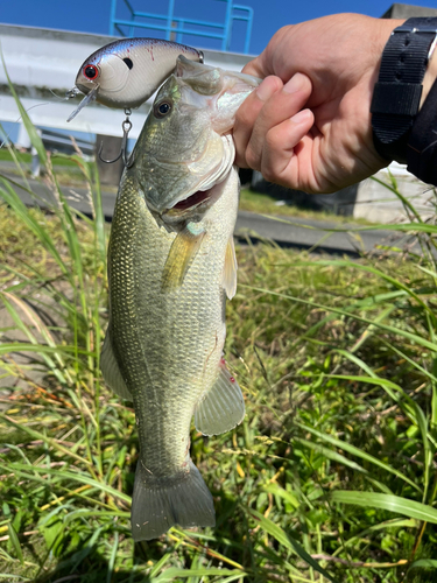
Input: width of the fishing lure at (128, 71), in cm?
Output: 3.4 cm.
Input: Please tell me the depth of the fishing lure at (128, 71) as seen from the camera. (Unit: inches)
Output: 10.1 in.
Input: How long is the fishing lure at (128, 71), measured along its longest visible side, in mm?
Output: 70 mm.
